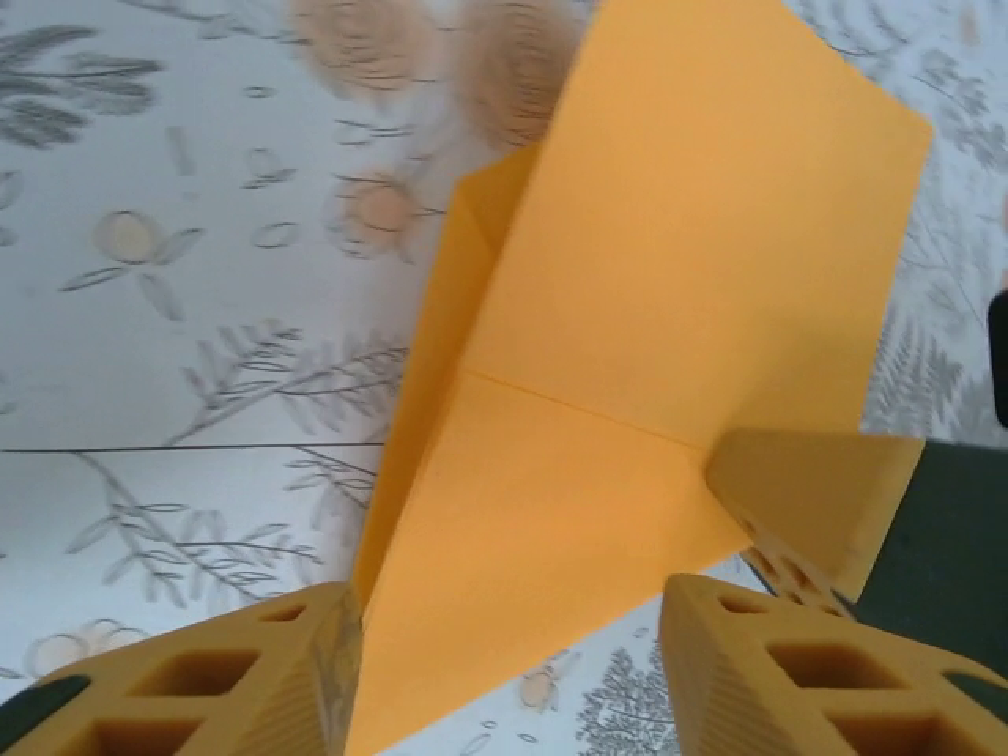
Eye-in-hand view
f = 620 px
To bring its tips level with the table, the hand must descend 6 cm.
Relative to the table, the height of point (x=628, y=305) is 3 cm.
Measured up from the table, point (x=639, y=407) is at 3 cm.
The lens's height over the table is 13 cm.
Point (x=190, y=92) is 0 cm above the table.
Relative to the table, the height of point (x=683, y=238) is 4 cm.
